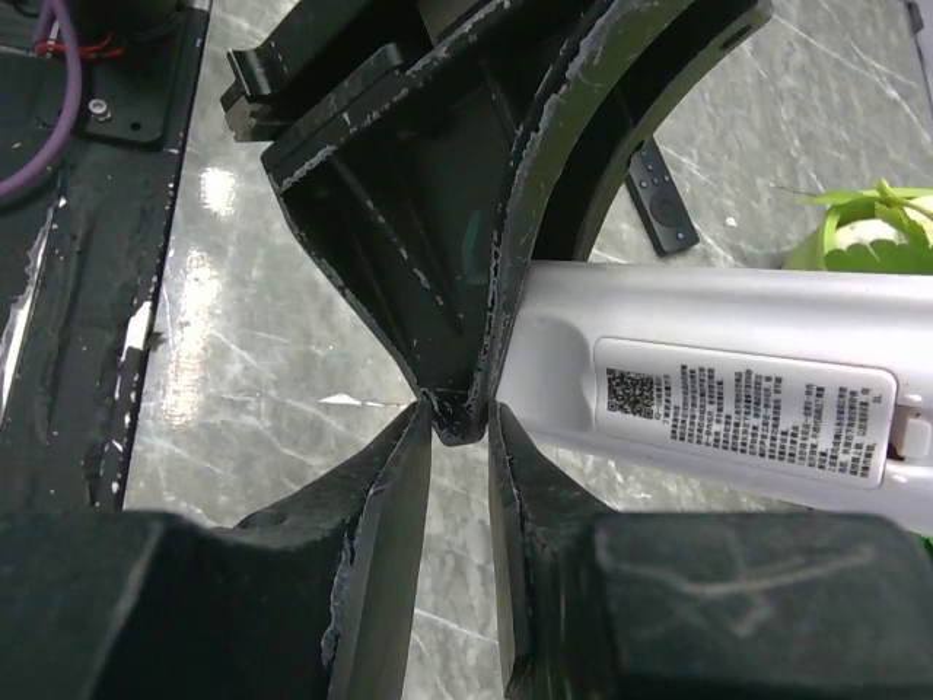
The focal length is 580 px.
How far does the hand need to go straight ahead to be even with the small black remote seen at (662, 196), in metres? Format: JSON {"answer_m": 0.313}
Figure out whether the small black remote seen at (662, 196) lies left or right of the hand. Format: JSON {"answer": "right"}
